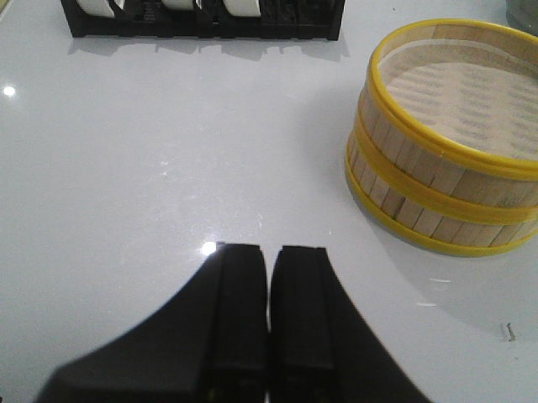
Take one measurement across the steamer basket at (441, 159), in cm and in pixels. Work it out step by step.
Actual size ≈ 24.4 cm
Opposite edges: (442, 20), (442, 251)
Apparent size = 251 − 20 = 231 px
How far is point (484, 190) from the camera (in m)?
0.335
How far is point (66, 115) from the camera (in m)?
0.508
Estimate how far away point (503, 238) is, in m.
0.385
